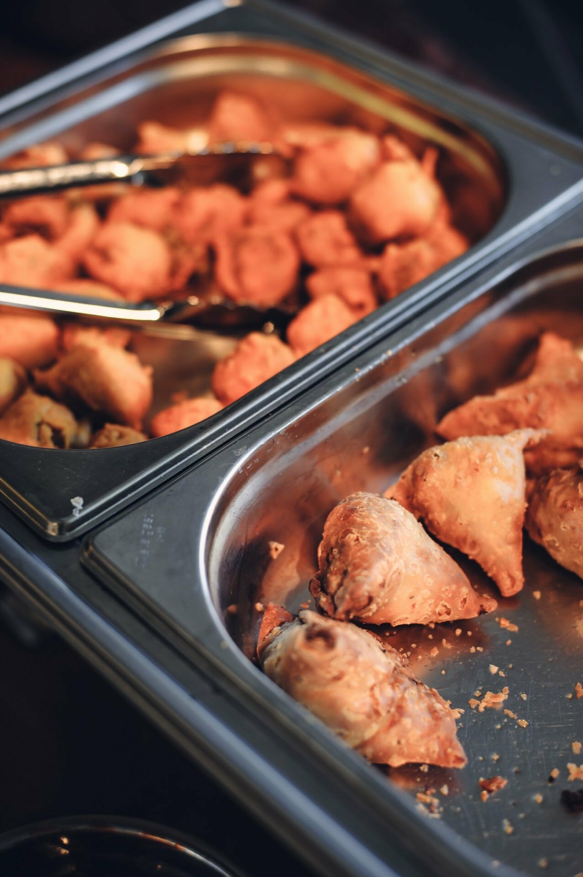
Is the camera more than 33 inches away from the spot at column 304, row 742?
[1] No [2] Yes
1
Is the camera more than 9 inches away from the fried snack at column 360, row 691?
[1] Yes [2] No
1
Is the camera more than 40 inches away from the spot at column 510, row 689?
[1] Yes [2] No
2
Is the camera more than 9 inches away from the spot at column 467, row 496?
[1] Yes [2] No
1
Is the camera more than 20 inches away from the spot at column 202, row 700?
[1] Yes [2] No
2
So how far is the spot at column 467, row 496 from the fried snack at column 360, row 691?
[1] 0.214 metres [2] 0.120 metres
2
